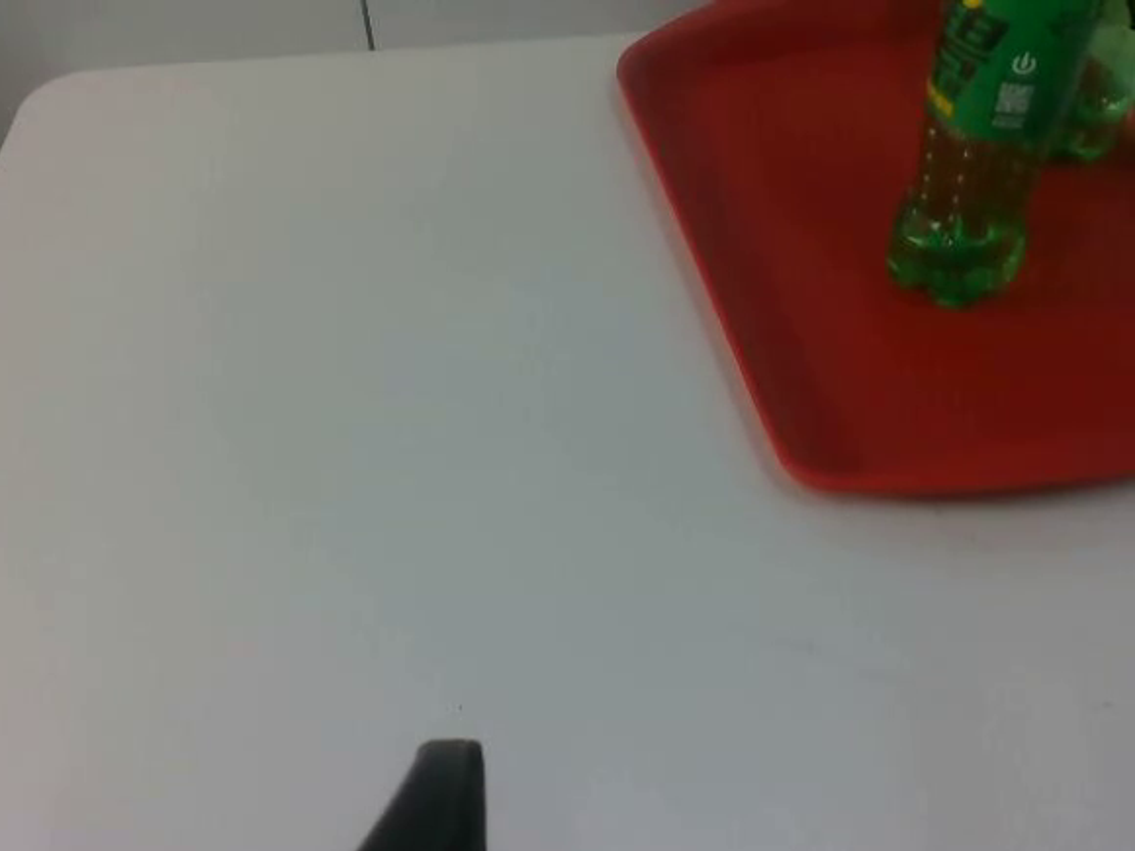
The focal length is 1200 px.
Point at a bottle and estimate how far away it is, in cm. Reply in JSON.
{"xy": [1006, 69], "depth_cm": 45.9}
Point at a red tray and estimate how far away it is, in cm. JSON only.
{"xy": [775, 108], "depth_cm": 67.0}
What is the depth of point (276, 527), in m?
0.501
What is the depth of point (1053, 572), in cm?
46.5
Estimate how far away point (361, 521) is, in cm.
50.0
